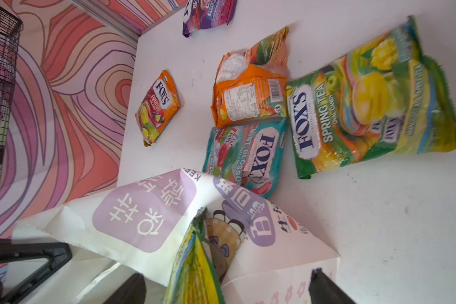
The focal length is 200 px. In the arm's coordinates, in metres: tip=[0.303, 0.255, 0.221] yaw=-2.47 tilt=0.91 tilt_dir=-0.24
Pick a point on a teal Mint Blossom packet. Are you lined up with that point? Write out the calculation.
Teal Mint Blossom packet: at (246, 158)
Going straight down, the gripper lands at: (283, 255)
Offset right in the picture ≈ -0.077 m
Offset up in the picture ≈ 0.105 m
Picture right, in the arm's axes = (cos(yaw), sin(yaw)) = (cos(-2.47), sin(-2.47)) = (-0.783, -0.622)
Picture up, in the arm's axes = (-sin(yaw), cos(yaw)) = (0.622, -0.783)
Move = offset right * picture right + offset up * picture up = -0.077 * (-0.783, -0.622) + 0.105 * (0.622, -0.783) = (0.126, -0.034) m
Target = tip + move = (0.303, 0.255) + (0.126, -0.034) = (0.429, 0.221) m
Length of the move = sqrt(0.126^2 + (-0.034)^2) = 0.131 m
Lined up (within 0.02 m)? 0.131 >= 0.02, so no
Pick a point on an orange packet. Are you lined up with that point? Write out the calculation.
Orange packet: at (246, 94)
Going straight down, the gripper lands at: (283, 255)
Offset right in the picture ≈ -0.074 m
Offset up in the picture ≈ 0.199 m
Picture right, in the arm's axes = (cos(yaw), sin(yaw)) = (cos(-2.47), sin(-2.47)) = (-0.783, -0.622)
Picture up, in the arm's axes = (-sin(yaw), cos(yaw)) = (0.622, -0.783)
Move = offset right * picture right + offset up * picture up = -0.074 * (-0.783, -0.622) + 0.199 * (0.622, -0.783) = (0.182, -0.110) m
Target = tip + move = (0.303, 0.255) + (0.182, -0.110) = (0.485, 0.145) m
Length of the move = sqrt(0.182^2 + (-0.110)^2) = 0.213 m
Lined up (within 0.02 m)? 0.213 >= 0.02, so no
